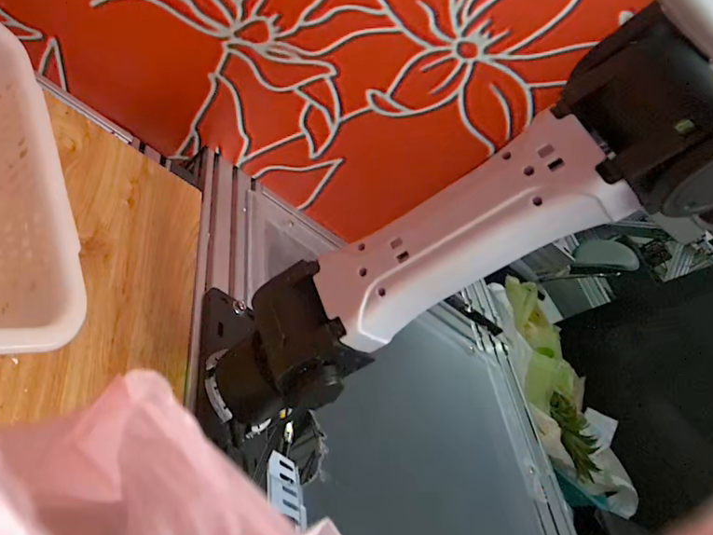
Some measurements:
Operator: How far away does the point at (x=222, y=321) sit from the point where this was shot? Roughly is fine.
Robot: About 60 cm from the camera.
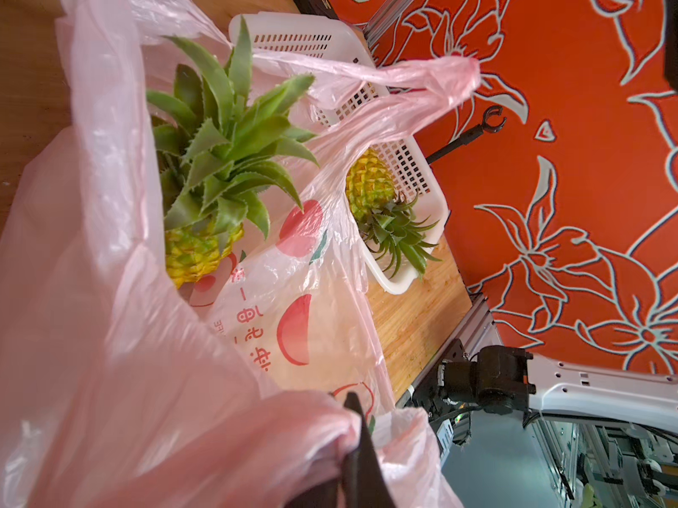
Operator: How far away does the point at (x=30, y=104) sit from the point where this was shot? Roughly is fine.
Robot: About 25 cm from the camera.
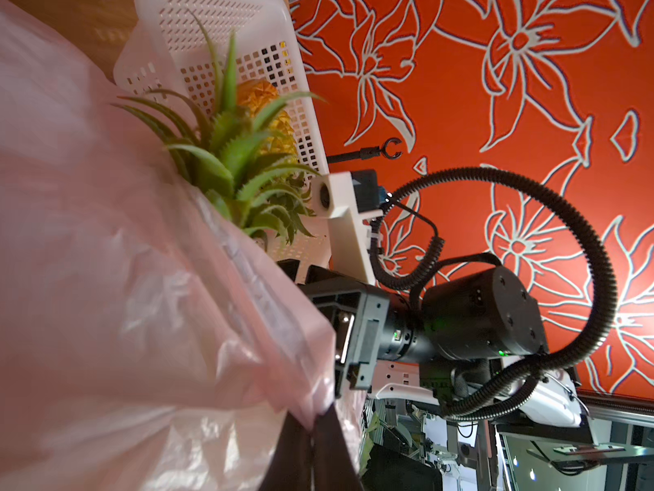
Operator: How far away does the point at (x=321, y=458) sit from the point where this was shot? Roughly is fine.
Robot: About 6 cm from the camera.
